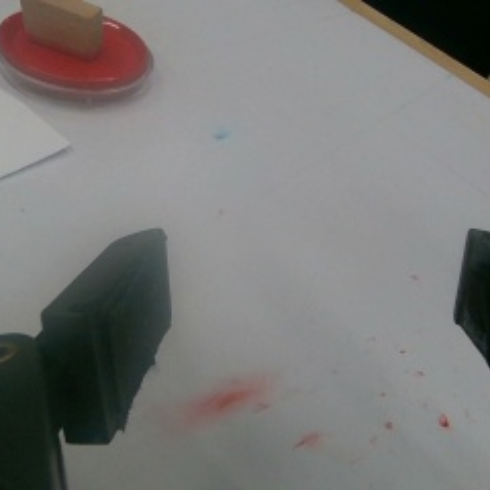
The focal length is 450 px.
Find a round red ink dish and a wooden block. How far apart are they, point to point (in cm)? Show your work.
Round red ink dish: pixel (39, 68), depth ≈ 21.9 cm
Wooden block: pixel (62, 21), depth ≈ 22.2 cm
Offset across the image ≈ 2.7 cm
Depth offset = 22.2 - 21.9 = 0.3 cm
Total distance = √(offset across the image² + depth offset²) = √(2.7² + 0.3²) = 2.7 cm
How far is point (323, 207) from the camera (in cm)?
23.6
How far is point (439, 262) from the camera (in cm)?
23.7
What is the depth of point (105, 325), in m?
0.070
